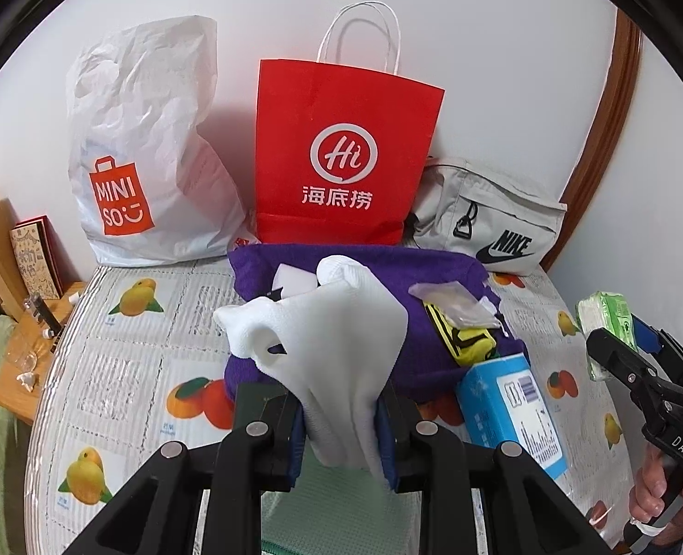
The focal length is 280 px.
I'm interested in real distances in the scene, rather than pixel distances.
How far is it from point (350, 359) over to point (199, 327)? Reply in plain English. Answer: Best guess: 263 millimetres.
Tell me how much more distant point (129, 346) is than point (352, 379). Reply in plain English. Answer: Just about 158 millimetres.
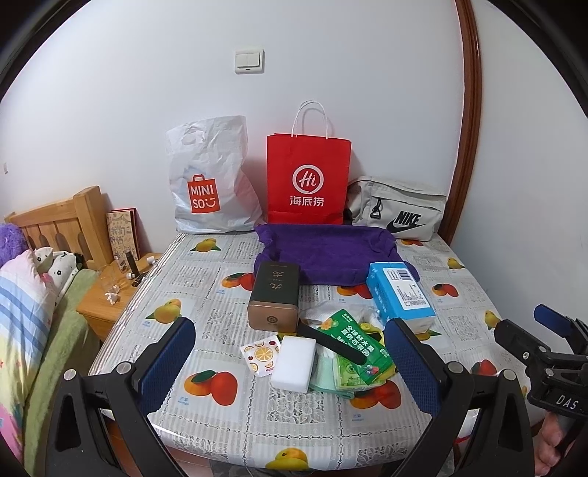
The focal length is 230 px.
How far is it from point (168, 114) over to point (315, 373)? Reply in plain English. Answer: Best guess: 827 millimetres.
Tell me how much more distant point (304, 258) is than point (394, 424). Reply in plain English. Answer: Just about 321 millimetres.
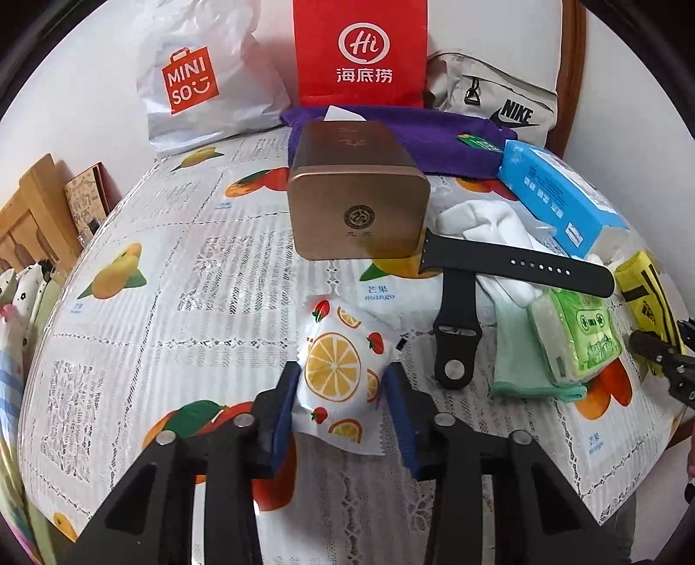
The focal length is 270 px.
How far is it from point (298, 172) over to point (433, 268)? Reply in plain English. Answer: Best guess: 101 millimetres.
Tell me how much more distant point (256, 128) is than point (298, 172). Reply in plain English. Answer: Just about 227 millimetres.
